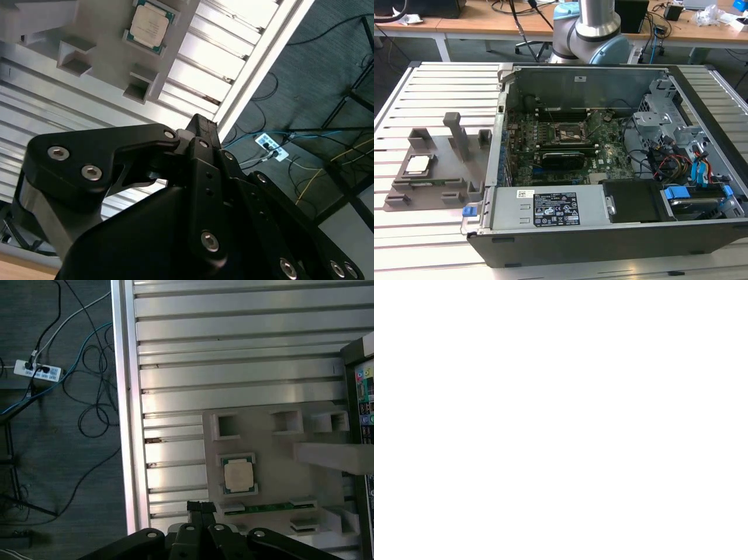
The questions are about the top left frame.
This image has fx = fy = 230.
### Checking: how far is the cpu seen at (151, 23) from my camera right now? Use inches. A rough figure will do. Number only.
12

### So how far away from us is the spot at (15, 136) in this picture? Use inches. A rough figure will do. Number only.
17

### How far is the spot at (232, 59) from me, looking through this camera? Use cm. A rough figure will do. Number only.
33

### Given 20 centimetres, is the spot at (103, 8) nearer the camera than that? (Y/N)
N

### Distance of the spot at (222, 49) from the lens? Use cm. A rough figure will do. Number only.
33

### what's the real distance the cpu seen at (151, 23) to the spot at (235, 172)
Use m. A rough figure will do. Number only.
0.25

